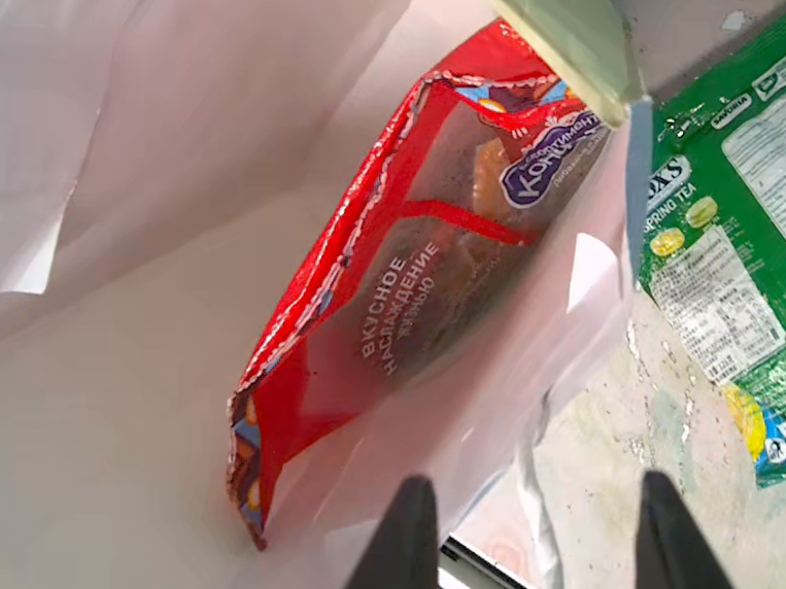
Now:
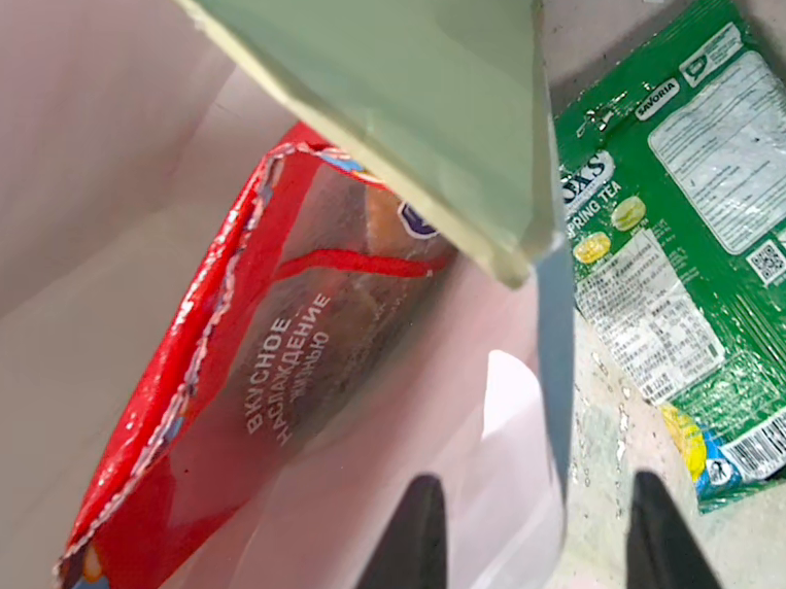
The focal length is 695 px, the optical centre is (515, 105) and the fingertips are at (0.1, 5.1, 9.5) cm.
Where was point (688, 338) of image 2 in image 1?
[752, 323]
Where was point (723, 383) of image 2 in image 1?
[783, 364]
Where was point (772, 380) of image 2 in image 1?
out of view
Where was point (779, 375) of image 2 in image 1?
out of view
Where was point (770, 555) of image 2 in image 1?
out of view
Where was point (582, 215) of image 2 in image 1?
[660, 211]
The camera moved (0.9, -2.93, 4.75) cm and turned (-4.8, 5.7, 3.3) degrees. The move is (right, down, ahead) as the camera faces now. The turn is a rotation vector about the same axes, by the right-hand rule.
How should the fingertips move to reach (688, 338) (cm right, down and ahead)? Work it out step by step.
Same point in image 1: (752, 323)
Lens distortion: small
Without the rotation = (752, 323) rotated by (4.8, -5.7, -3.3) degrees = (683, 244)
Parallax in y = 244 − 338 = -94 px
Pixels from centre = 244 − 105 = 139 px
Depth = (focal length × move down − pixels from centre × move ahead) ÷ parallax = (695 × (-2.93) − 139 × 4.75) ÷ (-94) = (-2036.35 − 660.25) ÷ (-94) = -2696.6 ÷ (-94) = 28.7 cm
Right of the camera ≈ 7.1 cm
Down from the camera ≈ 8.9 cm
From the fingertips = (right, down, depth) − fingertips = (7.1, 8.9, 28.7) − (0.1, 5.1, 9.5) = (7.0, 3.8, 19.2) cm
Between the fingers? no
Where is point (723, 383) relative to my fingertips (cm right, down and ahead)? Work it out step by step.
Same point in image 1: (783, 364)
Lens distortion: small
Without the rotation = (783, 364) rotated by (4.8, -5.7, -3.3) degrees = (712, 279)
Parallax in y = 279 − 383 = -104 px
Pixels from centre = 279 − 105 = 174 px
Depth = (focal length × move down − pixels from centre × move ahead) ÷ parallax = (695 × (-2.93) − 174 × 4.75) ÷ (-104) = (-2036.35 − 826.5) ÷ (-104) = -2862.85 ÷ (-104) = 27.5 cm
Right of the camera ≈ 8.3 cm
Down from the camera ≈ 10.3 cm
From the fingertips = (right, down, depth) − fingertips = (8.3, 10.3, 27.5) − (0.1, 5.1, 9.5) = (8.2, 5.2, 18.0) cm
Between the fingers? no
